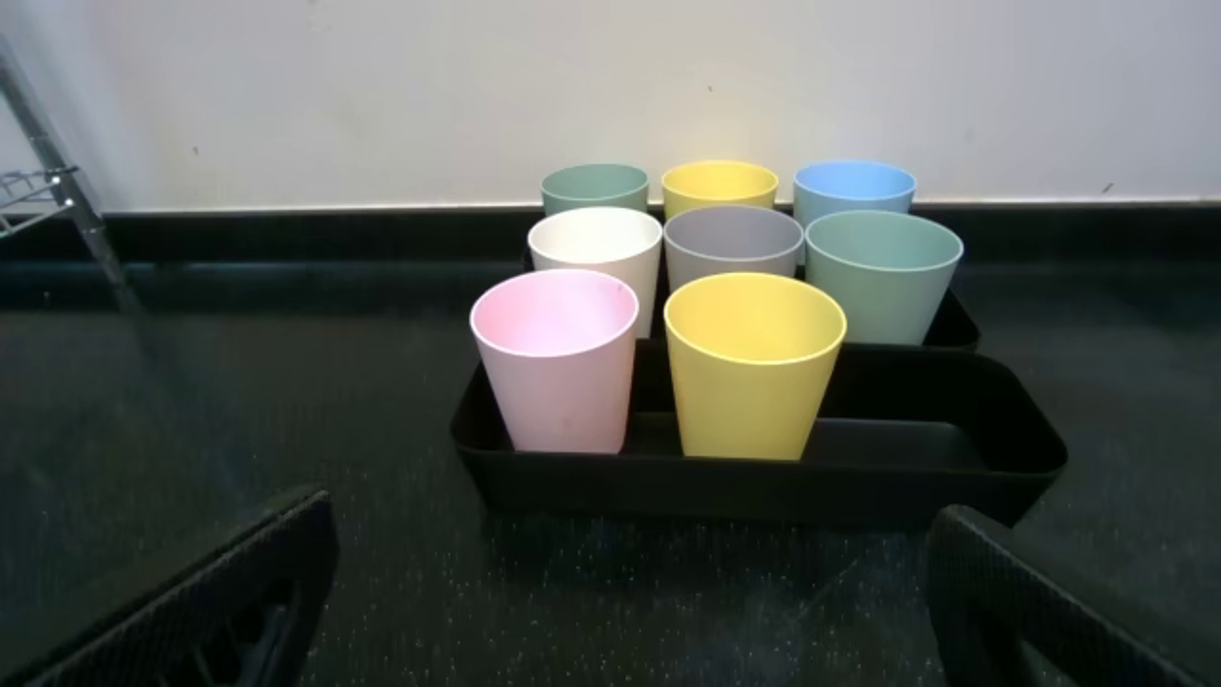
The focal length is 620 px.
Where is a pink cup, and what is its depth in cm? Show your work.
Pixel: (554, 317)
Endpoints: (555, 270), (555, 451)
Apparent size = 451 - 270 = 181 px
Real size ~ 8.5 cm
Distance = focal length * real size / apparent size = 620 * 8.5 / 181 = 29.1 cm
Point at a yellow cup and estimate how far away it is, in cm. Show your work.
Pixel: (756, 327)
Endpoints: (755, 273), (755, 457)
Apparent size = 457 - 273 = 184 px
Real size ~ 8.4 cm
Distance = focal length * real size / apparent size = 620 * 8.4 / 184 = 28.3 cm
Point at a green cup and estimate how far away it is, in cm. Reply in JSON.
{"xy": [586, 184], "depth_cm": 45.7}
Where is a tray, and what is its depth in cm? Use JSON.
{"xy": [935, 437], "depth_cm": 31.2}
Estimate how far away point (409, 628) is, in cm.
24.5
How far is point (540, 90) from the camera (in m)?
0.450
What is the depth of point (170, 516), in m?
0.305
